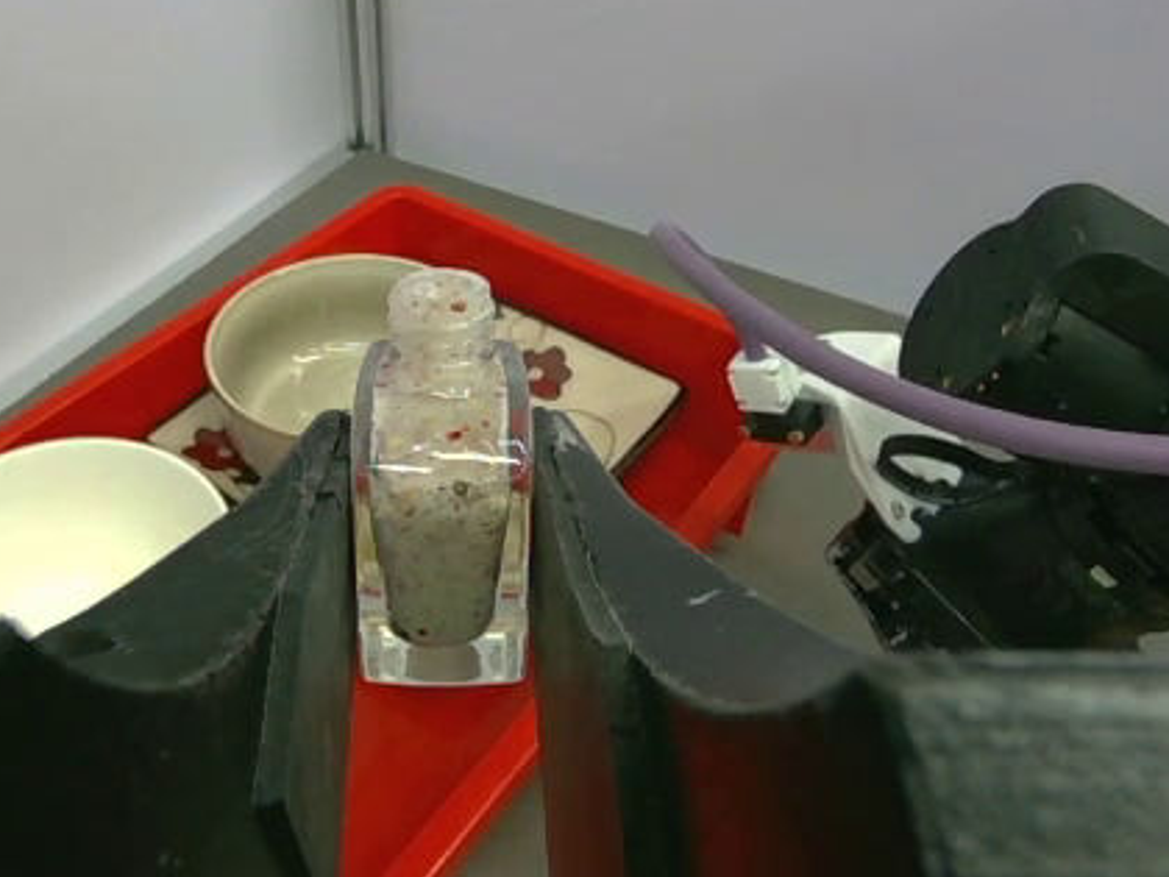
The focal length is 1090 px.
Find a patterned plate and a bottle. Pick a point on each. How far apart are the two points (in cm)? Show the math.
Patterned plate: pixel (605, 393), depth ~ 59.2 cm
Bottle: pixel (443, 430), depth ~ 12.1 cm
Gap across the image ~ 9.8 cm
Depth gap = 59.2 - 12.1 = 47.1 cm
Total distance = sqrt(gap across the image**2 + depth gap**2) = sqrt(9.8**2 + 47.1**2) = 48.1 cm
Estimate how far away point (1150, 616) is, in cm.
30.7
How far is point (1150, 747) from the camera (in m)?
0.031
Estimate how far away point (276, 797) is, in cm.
7.4
